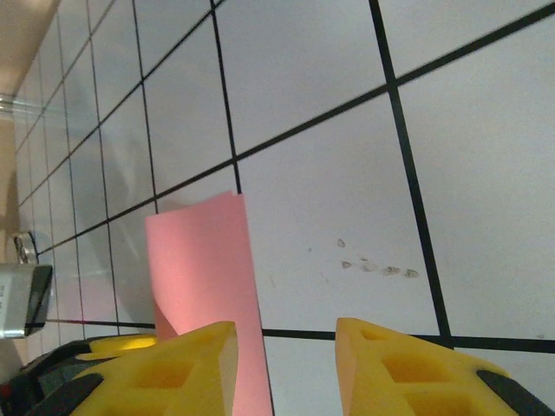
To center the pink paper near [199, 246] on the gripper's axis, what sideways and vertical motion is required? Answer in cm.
5.4 centimeters to the left, 5.1 centimeters down.

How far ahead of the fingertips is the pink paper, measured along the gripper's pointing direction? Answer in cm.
12.7 centimeters.

